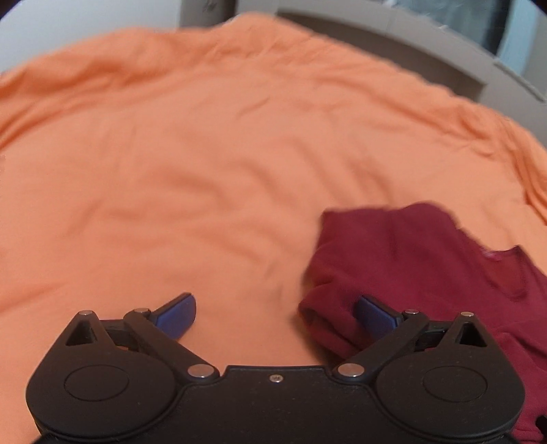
Question: So how far is pixel (130, 245) from pixel (160, 33) in inches? Just the number.
Answer: 23.1

Question: Between pixel (67, 220) and pixel (423, 343), how far is it in inches? Just the number.
Answer: 9.9

Question: Tell me the distance between the camera and pixel (99, 168). Give it in inches. Just the number.
Answer: 8.5

